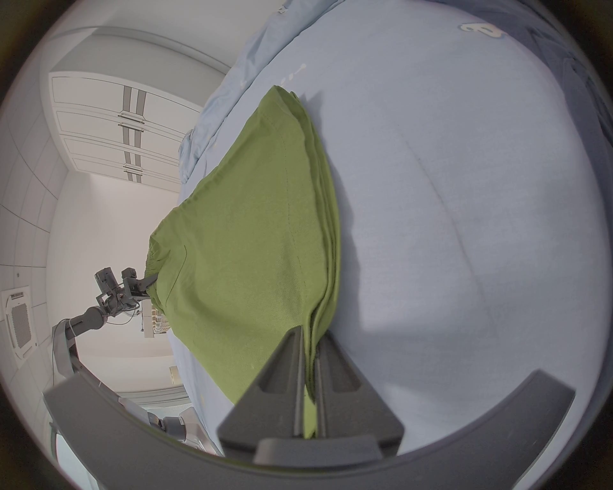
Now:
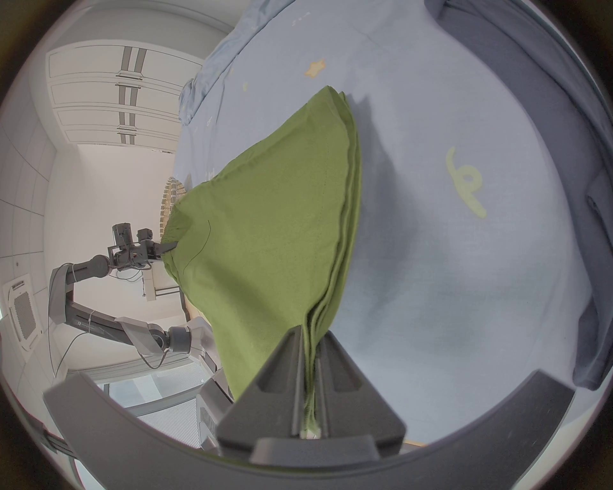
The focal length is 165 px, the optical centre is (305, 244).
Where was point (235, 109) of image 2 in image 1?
hidden
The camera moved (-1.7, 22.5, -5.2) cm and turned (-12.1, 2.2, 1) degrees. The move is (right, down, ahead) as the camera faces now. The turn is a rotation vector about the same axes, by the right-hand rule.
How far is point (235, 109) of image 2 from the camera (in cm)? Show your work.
Same point in image 1: hidden, so can't triangulate
Depth by eye: about 28.8 cm
